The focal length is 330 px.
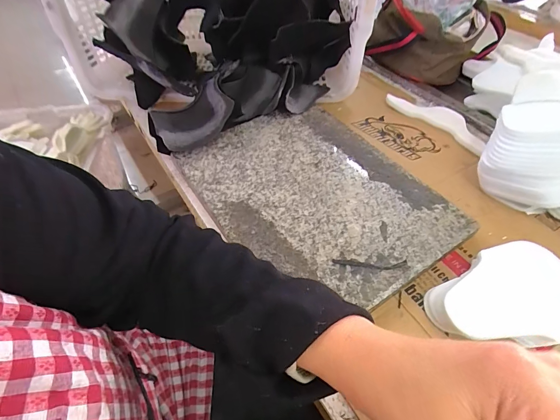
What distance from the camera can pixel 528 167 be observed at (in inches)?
18.19

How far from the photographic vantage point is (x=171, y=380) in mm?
409

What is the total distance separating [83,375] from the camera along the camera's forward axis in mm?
182

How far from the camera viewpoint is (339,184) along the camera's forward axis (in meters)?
0.51

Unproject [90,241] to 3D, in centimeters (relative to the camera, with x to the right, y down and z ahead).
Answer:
(-12.9, 2.2, 22.4)

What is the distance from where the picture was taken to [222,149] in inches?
22.56

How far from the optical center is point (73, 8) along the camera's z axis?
68.6cm

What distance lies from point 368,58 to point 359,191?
1.502 feet

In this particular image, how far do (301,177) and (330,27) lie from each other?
0.35 metres

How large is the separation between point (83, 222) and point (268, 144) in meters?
0.40

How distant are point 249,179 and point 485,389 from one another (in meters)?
0.42

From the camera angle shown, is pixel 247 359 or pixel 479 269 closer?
pixel 247 359

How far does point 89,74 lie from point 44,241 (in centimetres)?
62.8

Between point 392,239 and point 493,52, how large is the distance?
2.011 ft

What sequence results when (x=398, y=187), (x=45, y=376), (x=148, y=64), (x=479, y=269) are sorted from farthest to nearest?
1. (x=148, y=64)
2. (x=398, y=187)
3. (x=479, y=269)
4. (x=45, y=376)

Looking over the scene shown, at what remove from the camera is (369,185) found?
0.51 meters

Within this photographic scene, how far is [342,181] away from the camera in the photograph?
517mm

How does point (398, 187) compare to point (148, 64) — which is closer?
point (398, 187)

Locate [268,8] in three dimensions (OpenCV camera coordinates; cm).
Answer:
(-2.1, -37.6, 61.3)

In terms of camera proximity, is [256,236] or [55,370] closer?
[55,370]

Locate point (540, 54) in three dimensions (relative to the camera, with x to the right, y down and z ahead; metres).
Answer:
(0.542, -0.323, 0.685)

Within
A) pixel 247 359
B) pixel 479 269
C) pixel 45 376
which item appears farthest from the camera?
pixel 479 269

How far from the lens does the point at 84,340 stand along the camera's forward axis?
0.664 feet
